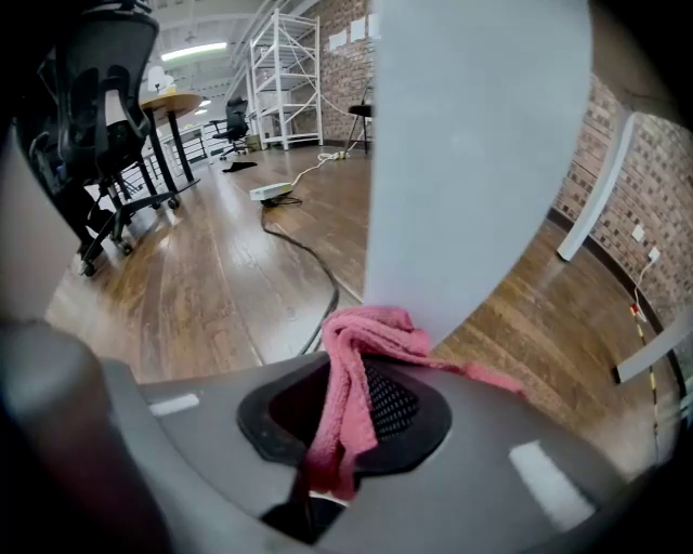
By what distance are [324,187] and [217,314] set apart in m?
0.590

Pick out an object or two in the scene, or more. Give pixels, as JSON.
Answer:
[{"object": "pale leg", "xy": [476, 162]}, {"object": "cloth", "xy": [363, 340]}]

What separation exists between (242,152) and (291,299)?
11.584 ft

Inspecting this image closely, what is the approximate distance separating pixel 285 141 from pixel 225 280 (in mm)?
2339

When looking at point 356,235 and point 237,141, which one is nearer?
point 356,235

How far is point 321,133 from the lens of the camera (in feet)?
6.361

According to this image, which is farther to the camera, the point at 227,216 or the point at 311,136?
the point at 311,136

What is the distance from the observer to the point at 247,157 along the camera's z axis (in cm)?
169.1

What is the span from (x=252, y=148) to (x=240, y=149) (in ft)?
0.731

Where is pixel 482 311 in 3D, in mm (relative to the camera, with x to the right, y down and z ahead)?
(233, 69, 237)

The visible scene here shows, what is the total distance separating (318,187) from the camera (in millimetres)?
630

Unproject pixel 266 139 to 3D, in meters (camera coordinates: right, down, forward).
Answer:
(-1.344, -2.158, 2.055)

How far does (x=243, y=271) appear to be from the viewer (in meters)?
0.295

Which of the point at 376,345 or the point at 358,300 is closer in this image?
the point at 376,345

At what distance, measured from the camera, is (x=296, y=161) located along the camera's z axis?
110.2 centimetres

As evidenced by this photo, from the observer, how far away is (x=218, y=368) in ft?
0.553

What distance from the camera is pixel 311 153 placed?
1451 mm

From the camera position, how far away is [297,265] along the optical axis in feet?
1.008
